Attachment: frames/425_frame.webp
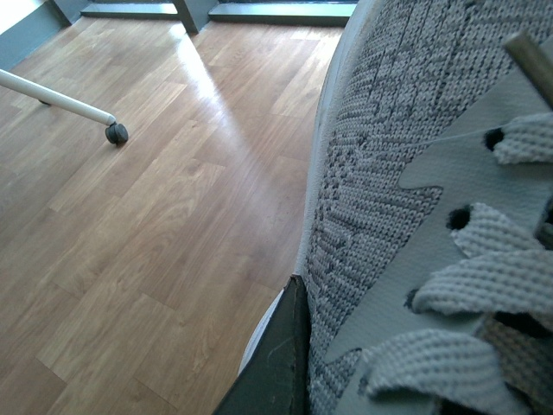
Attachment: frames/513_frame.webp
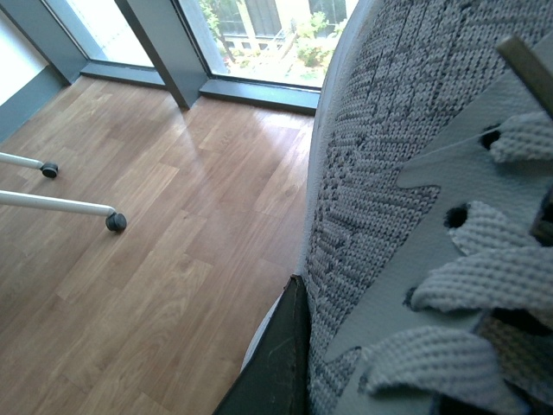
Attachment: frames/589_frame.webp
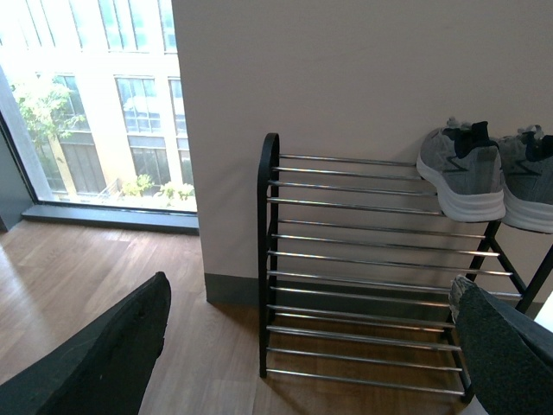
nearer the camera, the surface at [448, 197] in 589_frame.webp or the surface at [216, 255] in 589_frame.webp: The surface at [448, 197] in 589_frame.webp.
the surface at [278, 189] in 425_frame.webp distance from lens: 28 inches.
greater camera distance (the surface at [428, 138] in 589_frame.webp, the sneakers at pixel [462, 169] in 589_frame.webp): The surface at [428, 138] in 589_frame.webp.
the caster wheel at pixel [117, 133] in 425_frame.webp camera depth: 38 inches.
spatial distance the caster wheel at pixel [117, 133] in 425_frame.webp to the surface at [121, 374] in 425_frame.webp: 26 inches.
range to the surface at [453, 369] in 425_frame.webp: 2 inches.
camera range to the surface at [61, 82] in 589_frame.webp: 48 inches.
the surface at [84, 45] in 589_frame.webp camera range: 45 inches.
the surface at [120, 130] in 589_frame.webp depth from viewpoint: 52 inches.
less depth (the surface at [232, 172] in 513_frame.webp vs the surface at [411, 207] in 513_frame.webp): The surface at [411, 207] in 513_frame.webp.
